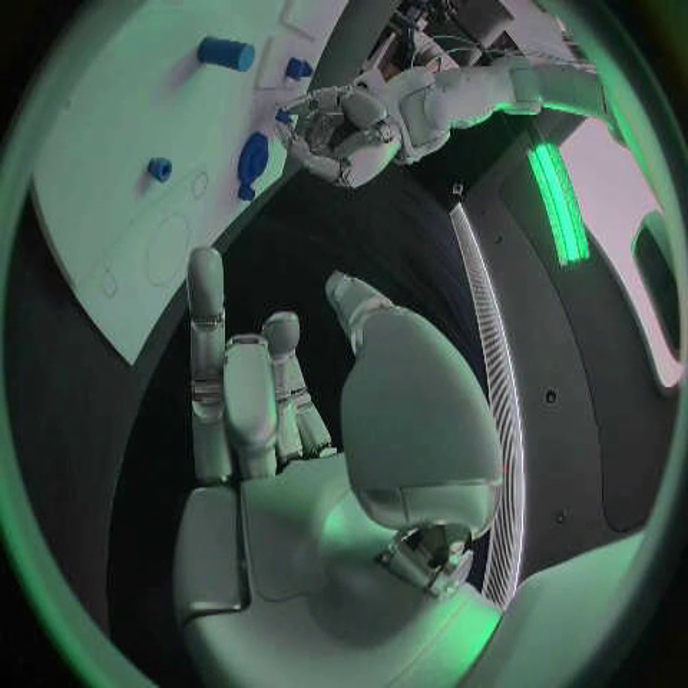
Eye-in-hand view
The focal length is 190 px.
(1) How much is the distance from the point at x=251, y=171 to the point at x=496, y=287 in cm?
Solution: Around 253.0 cm, point to point.
(2) How much is the distance from the point at x=264, y=185 to the point at x=202, y=158 in cm?
Solution: Around 20.6 cm, point to point.
(3) How much is the distance from the point at x=234, y=194 to the point at x=205, y=209 in cm?
Solution: Around 6.2 cm, point to point.
(4) how far away is the point at x=234, y=194 from the camera in this shot
I need it in cm.
Solution: The camera is 21.6 cm from the point at x=234, y=194.
(5) Tell me how much more distant the point at x=496, y=287 is than the point at x=251, y=171. I need it in cm.
Solution: Looks like 156.2 cm.
(6) Looking at this photo, is the point at x=202, y=158 or the point at x=205, y=209 farther from where the picture was taken?
Solution: The point at x=205, y=209 is the farther one.
(7) the depth at the point at x=264, y=185 in cm?
Solution: About 30.4 cm.
(8) What depth does the camera see the point at x=264, y=139 at in cm?
Solution: Close to 19.3 cm.
